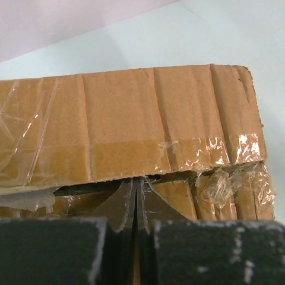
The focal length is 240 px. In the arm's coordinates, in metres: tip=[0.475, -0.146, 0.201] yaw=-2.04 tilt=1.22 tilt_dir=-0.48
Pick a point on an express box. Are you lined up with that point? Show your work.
Express box: pixel (126, 113)
Where the gripper would land, going straight down: (134, 174)
Gap right in the image ≈ -0.004 m
Gap up in the image ≈ 0.028 m
Image right, in the arm's axes = (cos(yaw), sin(yaw)) = (cos(-2.04), sin(-2.04)) = (-0.452, -0.892)
Image up, in the arm's axes = (-sin(yaw), cos(yaw)) = (0.892, -0.452)
Move = gap right × image right + gap up × image up = -0.004 × (-0.452, -0.892) + 0.028 × (0.892, -0.452) = (0.027, -0.009) m
Target = tip + move = (0.475, -0.146) + (0.027, -0.009) = (0.502, -0.155) m
Distance to move = √(0.027² + (-0.009)²) = 0.028 m
Lined up (within 0.02 m)? 0.028 ≥ 0.02, so no
